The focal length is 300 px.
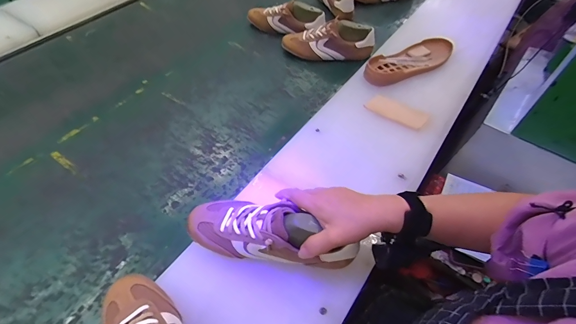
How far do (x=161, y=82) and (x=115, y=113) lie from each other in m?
0.14

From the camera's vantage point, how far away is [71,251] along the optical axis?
50.7 centimetres

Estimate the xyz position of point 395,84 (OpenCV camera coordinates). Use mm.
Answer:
(254, -183, 705)

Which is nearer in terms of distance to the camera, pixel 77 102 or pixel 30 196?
pixel 30 196

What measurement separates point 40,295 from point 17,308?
0.105ft

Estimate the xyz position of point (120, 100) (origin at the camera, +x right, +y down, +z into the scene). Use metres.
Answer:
(-0.420, -0.156, 0.753)

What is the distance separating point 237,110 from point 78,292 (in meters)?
0.47

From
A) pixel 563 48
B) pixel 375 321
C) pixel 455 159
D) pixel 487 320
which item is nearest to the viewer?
pixel 487 320

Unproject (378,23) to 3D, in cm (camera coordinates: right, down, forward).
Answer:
(30.7, -47.2, 102.1)

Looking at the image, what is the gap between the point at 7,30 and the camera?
884 millimetres

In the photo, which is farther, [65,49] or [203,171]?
[65,49]

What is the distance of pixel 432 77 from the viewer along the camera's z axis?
0.70 metres

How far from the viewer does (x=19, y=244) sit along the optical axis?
1.684 feet

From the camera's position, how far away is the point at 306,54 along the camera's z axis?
0.85 meters

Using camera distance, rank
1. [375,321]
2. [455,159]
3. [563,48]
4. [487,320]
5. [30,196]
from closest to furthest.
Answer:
[487,320] < [375,321] < [30,196] < [563,48] < [455,159]

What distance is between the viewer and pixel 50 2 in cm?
101.1

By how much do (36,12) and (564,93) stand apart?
1.44 meters

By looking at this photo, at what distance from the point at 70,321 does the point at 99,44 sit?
78.5cm

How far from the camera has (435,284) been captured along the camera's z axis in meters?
0.83

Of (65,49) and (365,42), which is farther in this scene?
(65,49)

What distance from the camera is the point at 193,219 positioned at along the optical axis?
0.44m

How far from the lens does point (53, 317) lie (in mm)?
446

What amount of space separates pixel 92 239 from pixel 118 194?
0.305 ft
